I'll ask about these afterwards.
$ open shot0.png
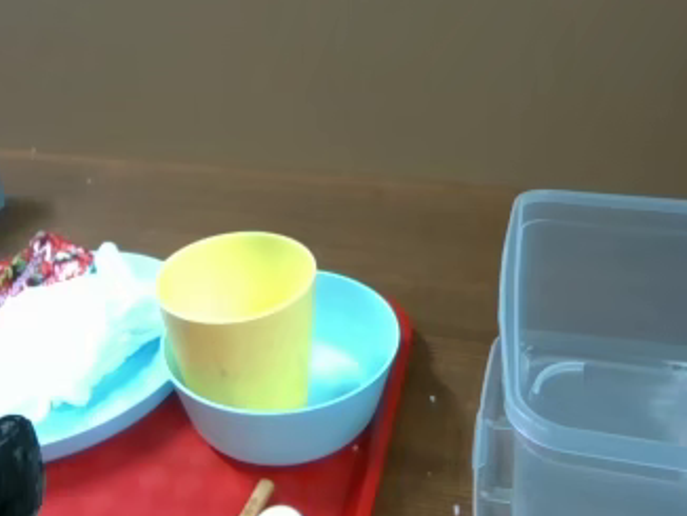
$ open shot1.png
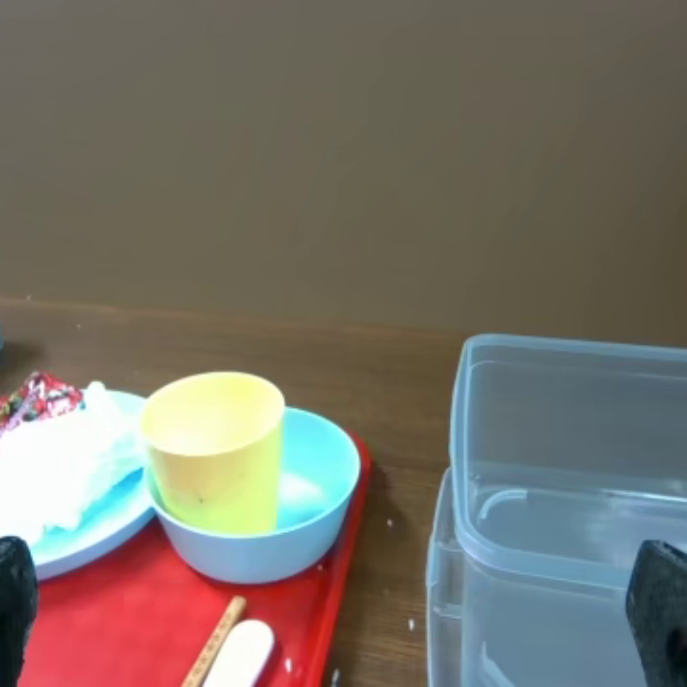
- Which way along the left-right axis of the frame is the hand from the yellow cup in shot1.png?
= right
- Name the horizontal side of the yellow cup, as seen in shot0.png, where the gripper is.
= right
